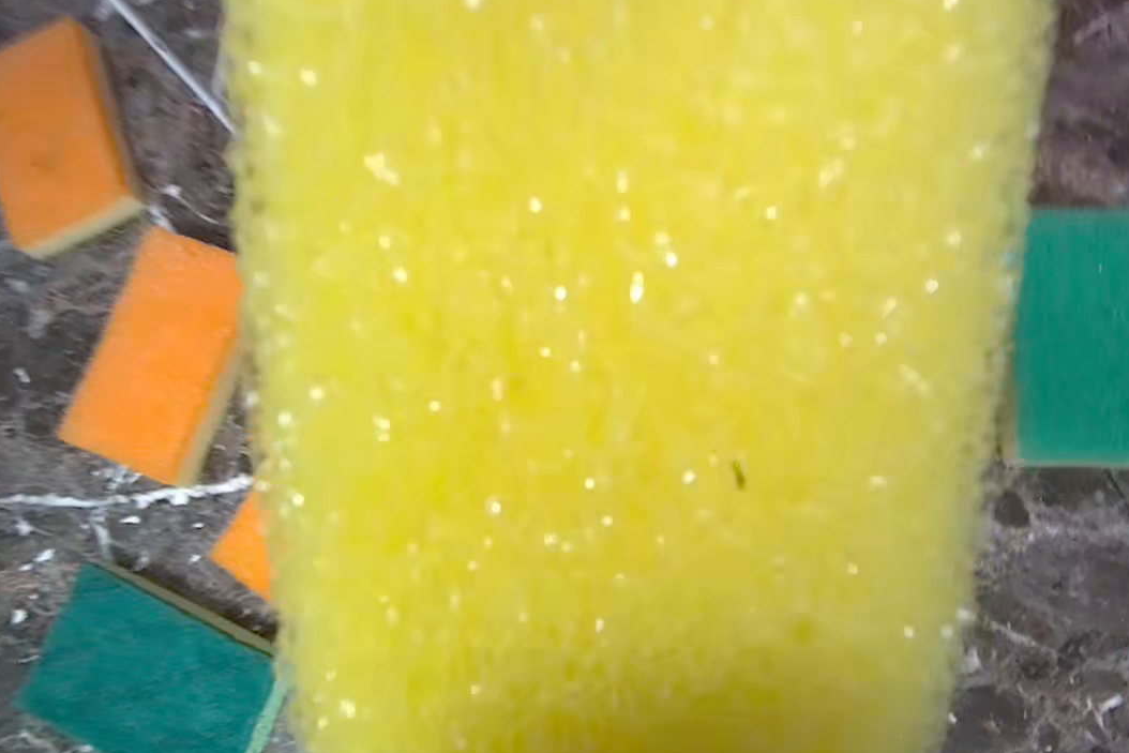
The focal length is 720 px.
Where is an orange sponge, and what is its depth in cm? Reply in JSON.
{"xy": [145, 413], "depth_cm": 37.0}
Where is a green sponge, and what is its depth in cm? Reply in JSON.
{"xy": [152, 677], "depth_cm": 34.6}
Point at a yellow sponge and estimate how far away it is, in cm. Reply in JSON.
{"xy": [637, 74], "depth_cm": 5.4}
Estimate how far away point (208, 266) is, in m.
0.382
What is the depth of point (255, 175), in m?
0.059
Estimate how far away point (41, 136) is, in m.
0.404
